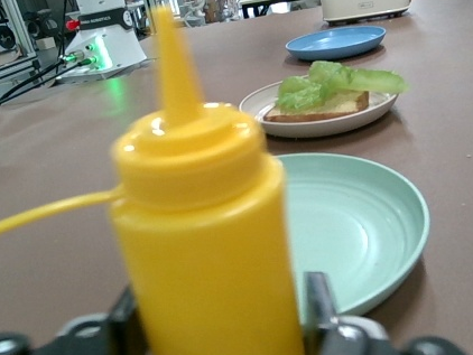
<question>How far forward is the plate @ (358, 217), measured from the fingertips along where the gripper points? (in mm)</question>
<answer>Around 147 mm</answer>
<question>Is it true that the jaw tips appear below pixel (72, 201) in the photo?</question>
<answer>Yes</answer>
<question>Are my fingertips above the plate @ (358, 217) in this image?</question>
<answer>No</answer>
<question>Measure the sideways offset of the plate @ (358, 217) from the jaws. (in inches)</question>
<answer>Right: 3.2 in</answer>
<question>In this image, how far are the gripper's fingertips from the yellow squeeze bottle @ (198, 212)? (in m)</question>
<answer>Around 0.081 m</answer>
